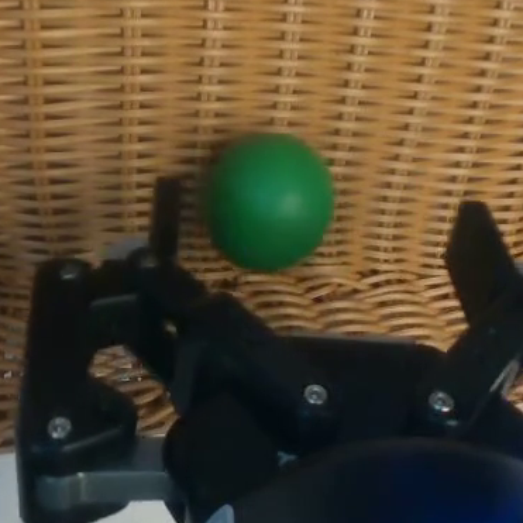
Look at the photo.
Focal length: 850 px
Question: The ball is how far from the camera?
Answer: Approximately 0.271 meters.

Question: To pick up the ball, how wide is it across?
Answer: Approximately 0.043 meters.

